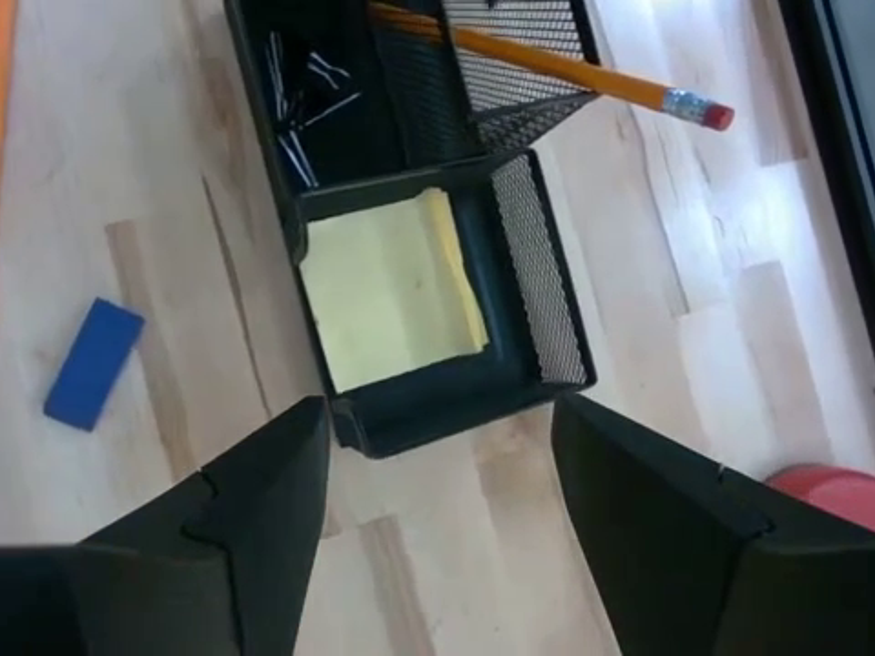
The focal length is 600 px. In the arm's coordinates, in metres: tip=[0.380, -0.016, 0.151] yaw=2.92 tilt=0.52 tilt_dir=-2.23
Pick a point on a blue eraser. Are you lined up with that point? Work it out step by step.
Blue eraser: pixel (93, 361)
Going straight down, the gripper lands at: (343, 409)
Gap right in the picture ≈ -0.097 m
Gap up in the picture ≈ 0.018 m
Picture right, in the arm's axes = (cos(yaw), sin(yaw)) = (cos(2.92), sin(2.92)) = (-0.976, 0.220)
Picture up, in the arm's axes = (-sin(yaw), cos(yaw)) = (-0.220, -0.976)
Move = gap right × picture right + gap up × picture up = -0.097 × (-0.976, 0.220) + 0.018 × (-0.220, -0.976) = (0.091, -0.039) m
Target = tip + move = (0.380, -0.016) + (0.091, -0.039) = (0.471, -0.055) m
Length of the move = √(0.091² + (-0.039)²) = 0.099 m
Lined up (within 0.02 m)? 0.099 ≥ 0.02, so no
